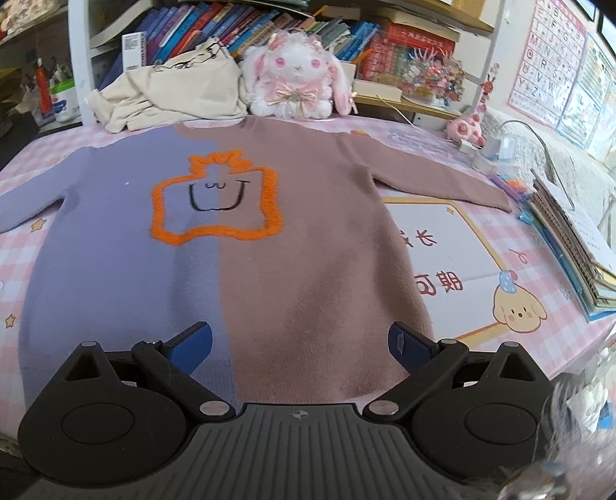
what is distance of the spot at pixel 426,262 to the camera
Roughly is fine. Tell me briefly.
The camera is 11 inches from the spot at pixel 426,262.
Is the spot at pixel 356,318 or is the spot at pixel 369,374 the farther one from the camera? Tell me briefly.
That's the spot at pixel 356,318.
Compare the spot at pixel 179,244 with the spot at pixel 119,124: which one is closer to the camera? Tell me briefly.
The spot at pixel 179,244 is closer to the camera.
